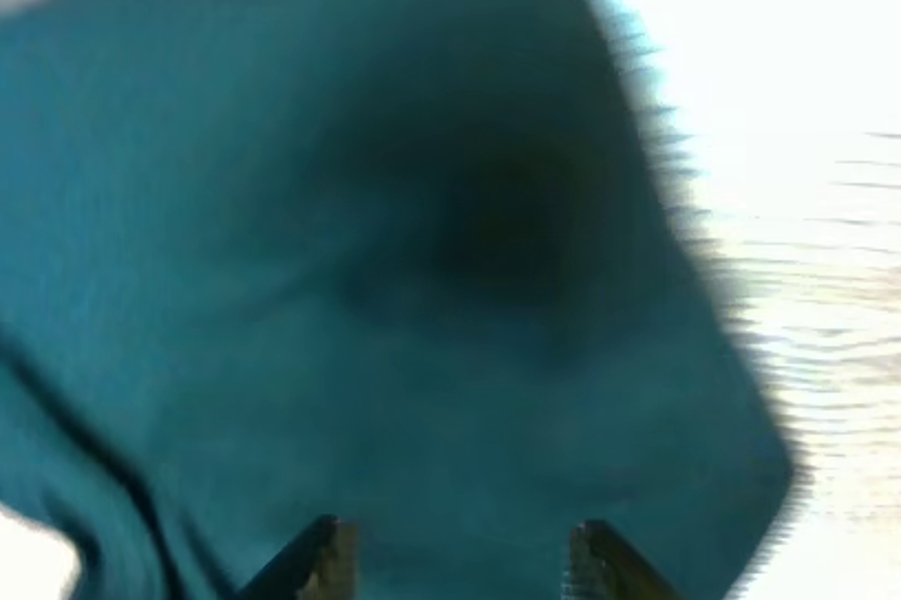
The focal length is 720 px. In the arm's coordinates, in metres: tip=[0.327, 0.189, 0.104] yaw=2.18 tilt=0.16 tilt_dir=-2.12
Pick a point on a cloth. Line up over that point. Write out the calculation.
Cloth: pixel (221, 252)
Spot straight below the gripper: (485, 312)
Offset right in the image: about -0.073 m
Offset up in the image: about 0.016 m
Image right, in the arm's axes = (cos(yaw), sin(yaw)) = (cos(2.18), sin(2.18)) = (-0.572, 0.820)
Image up, in the arm's axes = (-sin(yaw), cos(yaw)) = (-0.820, -0.572)
Move = offset right * image right + offset up * image up = -0.073 * (-0.572, 0.820) + 0.016 * (-0.820, -0.572) = (0.029, -0.069) m
New position = tip + move = (0.327, 0.189) + (0.029, -0.069) = (0.356, 0.120) m
Length of the move = sqrt(0.029^2 + (-0.069)^2) = 0.075 m
Lined up before the move (within 0.02 m)? 0.075 >= 0.02, so no
